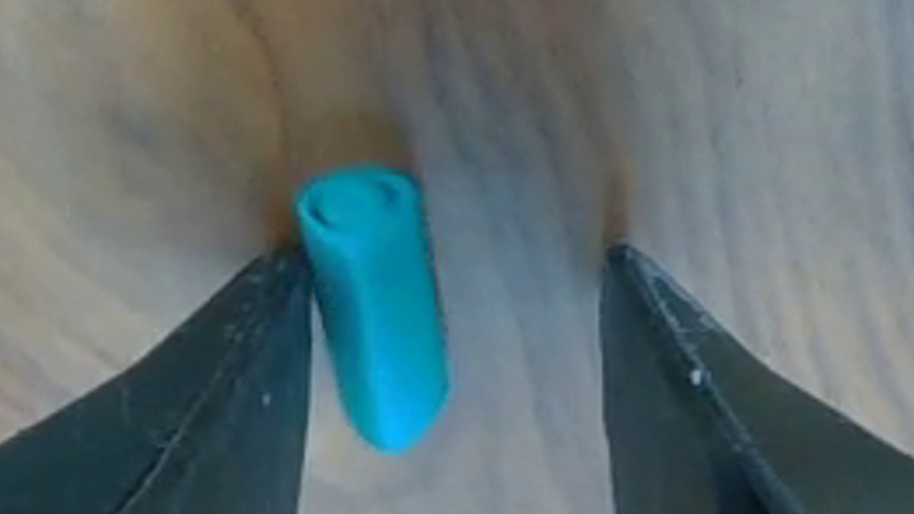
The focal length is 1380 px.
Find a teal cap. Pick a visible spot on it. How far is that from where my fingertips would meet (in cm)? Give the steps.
Where the fingertips would meet: pixel (449, 278), depth ≈ 14.9 cm
Teal cap: pixel (358, 215), depth ≈ 14.0 cm
Forward = object depth − fingertip depth = 14.0 − 14.9 = -0.9 cm
Right of the fingertips ≈ -0.9 cm
Down from the fingertips ≈ -0.8 cm
Distance = √(forward² + right² + down²) = √((-0.9)² + (-0.9)² + (-0.8)²) = 1.5 cm
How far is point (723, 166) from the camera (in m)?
0.146
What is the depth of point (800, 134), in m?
0.144
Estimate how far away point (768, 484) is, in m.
0.082
